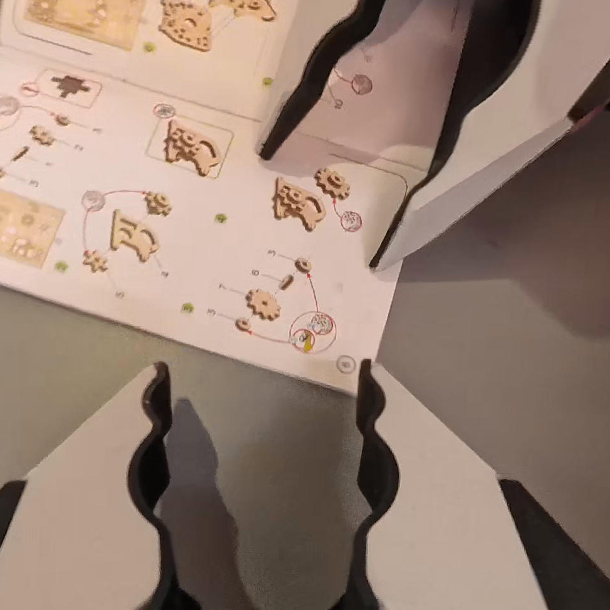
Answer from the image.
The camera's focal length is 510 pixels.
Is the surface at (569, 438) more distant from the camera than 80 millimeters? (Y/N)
Y

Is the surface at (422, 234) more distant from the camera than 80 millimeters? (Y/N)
Y

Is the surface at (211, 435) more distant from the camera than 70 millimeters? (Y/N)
Y

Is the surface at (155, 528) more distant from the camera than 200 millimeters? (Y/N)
N

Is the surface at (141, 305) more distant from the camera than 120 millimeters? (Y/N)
Y

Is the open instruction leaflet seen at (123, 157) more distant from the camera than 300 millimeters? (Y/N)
N

